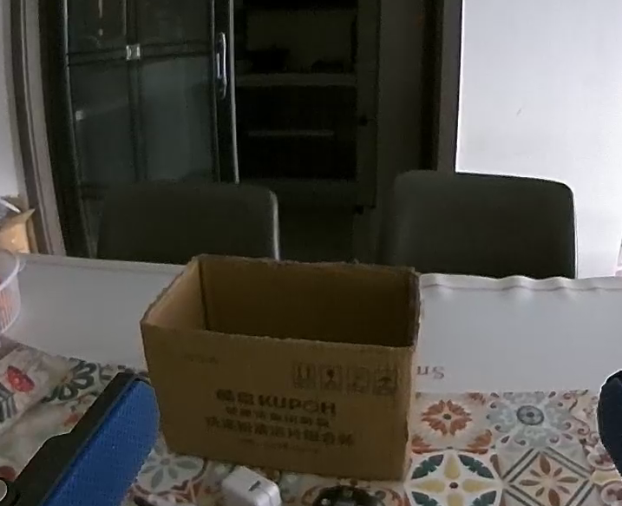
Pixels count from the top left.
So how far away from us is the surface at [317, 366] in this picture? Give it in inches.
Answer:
roughly 16.3 in
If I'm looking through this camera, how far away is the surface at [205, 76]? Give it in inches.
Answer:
roughly 67.1 in
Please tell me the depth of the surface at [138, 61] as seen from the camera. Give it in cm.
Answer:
roughly 172.7 cm
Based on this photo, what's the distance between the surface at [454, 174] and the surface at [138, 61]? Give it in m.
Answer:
roughly 1.260 m
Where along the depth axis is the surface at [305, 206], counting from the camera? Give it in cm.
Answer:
roughly 326.3 cm
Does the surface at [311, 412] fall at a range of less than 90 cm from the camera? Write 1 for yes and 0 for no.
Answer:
1
